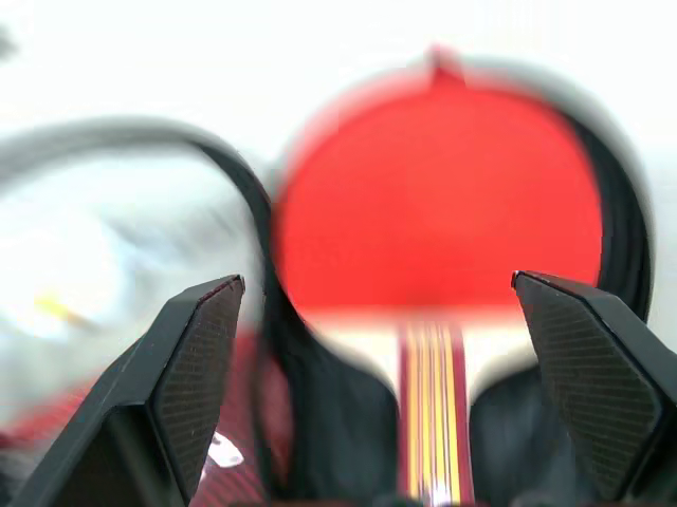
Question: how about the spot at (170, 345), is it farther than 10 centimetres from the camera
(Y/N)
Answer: N

